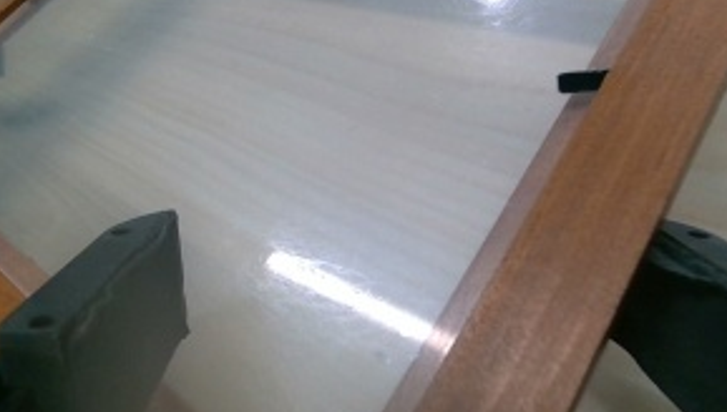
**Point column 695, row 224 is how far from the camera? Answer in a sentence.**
Relative to the camera, point column 695, row 224 sits at a depth of 12.9 cm.

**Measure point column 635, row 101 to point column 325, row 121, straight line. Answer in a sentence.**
The distance from point column 635, row 101 to point column 325, row 121 is 11.6 cm.

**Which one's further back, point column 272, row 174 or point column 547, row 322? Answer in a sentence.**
Checking point column 272, row 174 against point column 547, row 322, the farther from the camera turns out to be point column 272, row 174.

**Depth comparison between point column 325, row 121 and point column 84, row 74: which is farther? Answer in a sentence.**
Out of point column 325, row 121 and point column 84, row 74, the one further from the camera is point column 84, row 74.

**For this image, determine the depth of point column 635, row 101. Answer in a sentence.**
The scene depth at point column 635, row 101 is 8.5 cm.

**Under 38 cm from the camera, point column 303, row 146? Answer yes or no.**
yes

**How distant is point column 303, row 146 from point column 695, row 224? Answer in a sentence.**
The 3D distance between point column 695, row 224 and point column 303, row 146 comes to 11.5 cm.

